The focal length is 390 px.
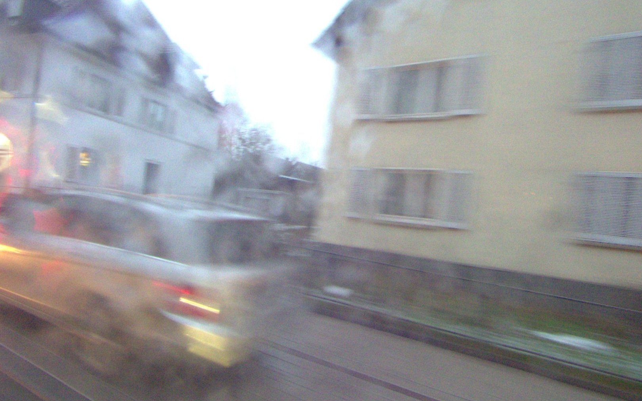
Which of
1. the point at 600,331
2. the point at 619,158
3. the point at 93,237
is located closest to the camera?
the point at 93,237

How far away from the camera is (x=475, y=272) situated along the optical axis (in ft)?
26.9

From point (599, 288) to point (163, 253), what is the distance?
752cm

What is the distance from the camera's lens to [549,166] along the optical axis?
774 cm

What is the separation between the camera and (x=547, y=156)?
7761mm

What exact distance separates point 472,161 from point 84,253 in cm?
756

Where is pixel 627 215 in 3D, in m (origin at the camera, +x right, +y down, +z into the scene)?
(5.45, 0.26, 6.97)

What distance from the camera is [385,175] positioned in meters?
10.2

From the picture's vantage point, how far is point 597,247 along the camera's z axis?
7187 mm

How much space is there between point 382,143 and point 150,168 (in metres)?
17.1

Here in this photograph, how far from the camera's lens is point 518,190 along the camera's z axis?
315 inches

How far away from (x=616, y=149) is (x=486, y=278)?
3240 millimetres

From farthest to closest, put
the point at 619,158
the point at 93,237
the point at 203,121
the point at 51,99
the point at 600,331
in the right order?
the point at 203,121 > the point at 51,99 > the point at 619,158 > the point at 600,331 > the point at 93,237

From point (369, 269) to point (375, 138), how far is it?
3.15m

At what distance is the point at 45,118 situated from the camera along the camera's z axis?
55.7 feet

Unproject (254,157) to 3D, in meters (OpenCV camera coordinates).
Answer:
(-6.31, -3.87, 37.15)

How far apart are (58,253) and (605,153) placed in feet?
28.0

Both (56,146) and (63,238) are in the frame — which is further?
(56,146)

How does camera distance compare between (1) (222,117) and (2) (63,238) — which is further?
(1) (222,117)

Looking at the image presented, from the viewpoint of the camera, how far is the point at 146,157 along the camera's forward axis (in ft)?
72.6

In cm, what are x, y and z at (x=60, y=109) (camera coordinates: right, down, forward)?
(-1156, -391, 1757)

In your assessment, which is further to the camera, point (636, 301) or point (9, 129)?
point (9, 129)

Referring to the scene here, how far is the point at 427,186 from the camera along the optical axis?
9588 millimetres
